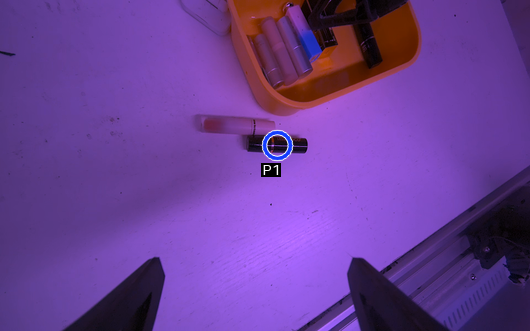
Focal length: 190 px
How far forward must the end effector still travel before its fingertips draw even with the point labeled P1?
Approximately 0.154 m
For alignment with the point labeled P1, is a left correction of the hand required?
No
